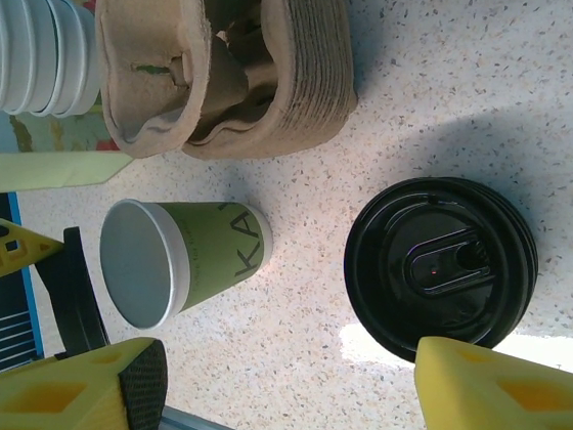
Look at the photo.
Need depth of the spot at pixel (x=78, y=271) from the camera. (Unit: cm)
21.9 cm
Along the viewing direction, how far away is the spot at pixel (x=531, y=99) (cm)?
20.7 cm
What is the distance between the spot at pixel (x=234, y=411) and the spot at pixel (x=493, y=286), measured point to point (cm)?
29.9 cm
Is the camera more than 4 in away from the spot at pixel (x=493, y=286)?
yes
